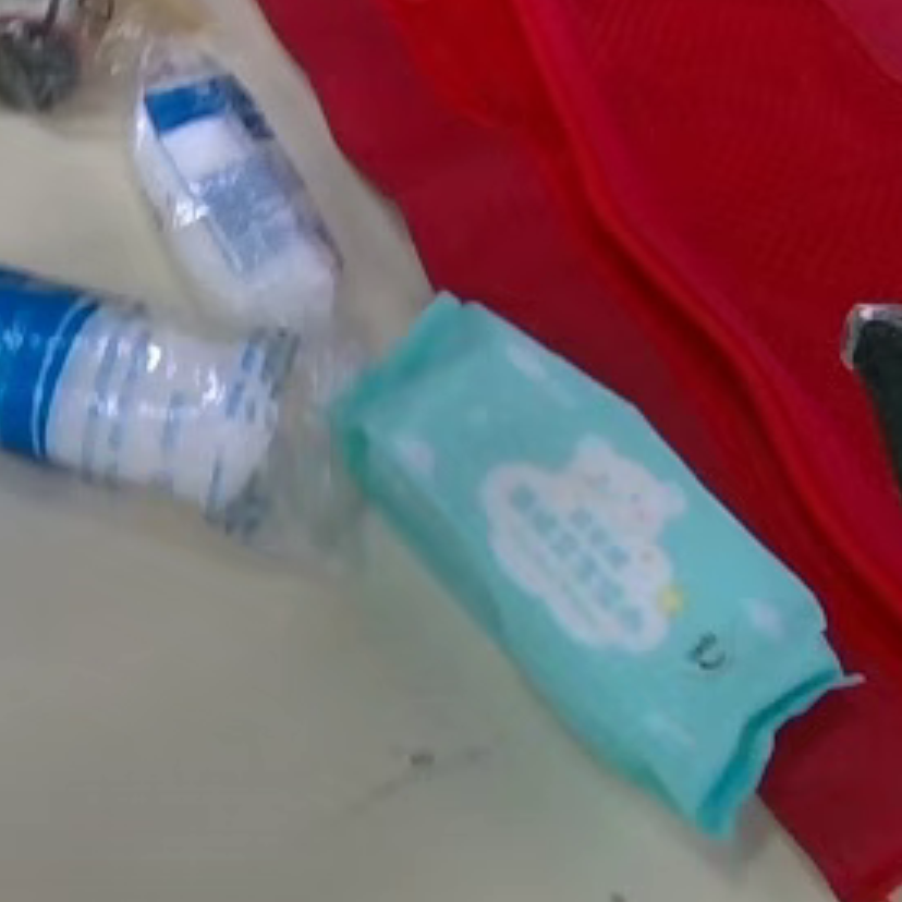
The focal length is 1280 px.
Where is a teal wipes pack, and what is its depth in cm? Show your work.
Location: (665, 635)
Opposite edges: (393, 352), (769, 743)
Size in the image = √((769 − 393)² + (743 − 352)²) = 542 px
Actual size ≈ 9.5 cm
Distance = focal length × actual size ÷ size in the image = 1280 × 9.5 ÷ 542 = 22.4 cm
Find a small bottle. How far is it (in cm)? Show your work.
Location: (99, 390)
Opposite edges: (25, 452), (65, 287)
Size in the image = √((65 − 25)² + (452 − 287)²) = 170 px
Actual size ≈ 3.2 cm
Distance = focal length × actual size ÷ size in the image = 1280 × 3.2 ÷ 170 = 24.1 cm
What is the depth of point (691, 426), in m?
0.261
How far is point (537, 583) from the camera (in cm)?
22.1
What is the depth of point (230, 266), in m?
0.277
